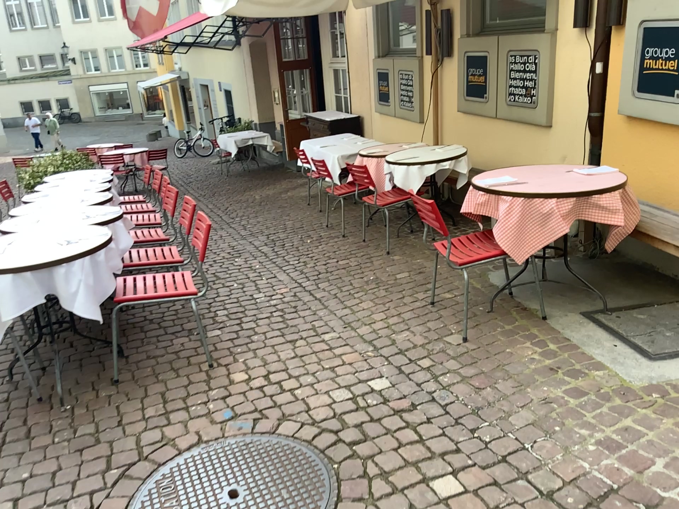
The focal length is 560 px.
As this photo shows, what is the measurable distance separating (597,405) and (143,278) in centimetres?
236

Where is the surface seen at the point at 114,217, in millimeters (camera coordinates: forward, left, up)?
(3566, 1386, 236)

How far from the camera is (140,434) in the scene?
2.41 m

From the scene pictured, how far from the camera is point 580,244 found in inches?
160

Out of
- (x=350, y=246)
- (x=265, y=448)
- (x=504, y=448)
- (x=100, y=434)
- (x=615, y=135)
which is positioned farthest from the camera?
(x=350, y=246)

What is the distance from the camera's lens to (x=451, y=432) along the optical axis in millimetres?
2244

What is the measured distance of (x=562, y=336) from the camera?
113 inches

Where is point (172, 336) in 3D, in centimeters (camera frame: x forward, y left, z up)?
(344, 98, -50)

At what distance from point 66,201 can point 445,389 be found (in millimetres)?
3054

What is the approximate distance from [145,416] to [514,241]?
200cm

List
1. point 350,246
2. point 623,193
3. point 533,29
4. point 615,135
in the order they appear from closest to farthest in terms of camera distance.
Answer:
1. point 623,193
2. point 615,135
3. point 533,29
4. point 350,246

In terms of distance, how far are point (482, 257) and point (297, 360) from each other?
1.11 metres

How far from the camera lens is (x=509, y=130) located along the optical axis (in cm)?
489

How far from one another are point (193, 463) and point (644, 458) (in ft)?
5.38

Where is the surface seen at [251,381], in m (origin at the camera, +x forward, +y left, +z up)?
(2.80, 0.40, -0.63)

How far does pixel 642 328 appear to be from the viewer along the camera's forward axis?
288 centimetres

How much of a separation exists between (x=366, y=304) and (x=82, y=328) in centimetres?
179

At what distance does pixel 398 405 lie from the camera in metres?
2.47

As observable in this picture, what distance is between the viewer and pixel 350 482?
2004mm

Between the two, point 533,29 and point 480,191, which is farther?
point 533,29

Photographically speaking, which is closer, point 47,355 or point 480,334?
point 480,334

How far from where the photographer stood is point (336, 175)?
4.94 meters

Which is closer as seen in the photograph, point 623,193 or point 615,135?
point 623,193
